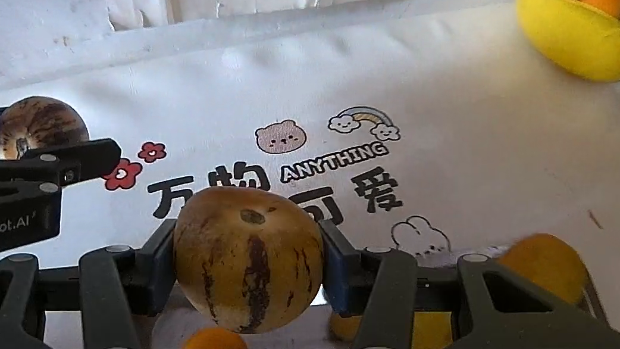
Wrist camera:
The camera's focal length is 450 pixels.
compared to the yellow bowl at (588, 42), the large yellow fruit at (248, 252) is more to the left in this shot.
Carrying the yellow bowl at (588, 42) to the small brown round fruit at (33, 123) means a horizontal move to the left in the frame.
Looking at the image, the small brown round fruit at (33, 123) is positioned relative to the large yellow fruit at (248, 252) in this vertical direction: up.
the depth move for the large yellow fruit at (248, 252) to reach the small brown round fruit at (33, 123), relative to the camera, is farther
Judged by distance to the camera, the yellow bowl at (588, 42) versus the large yellow fruit at (248, 252) is farther.
Vertical direction in the photo, the yellow bowl at (588, 42) to the large yellow fruit at (248, 252): down.
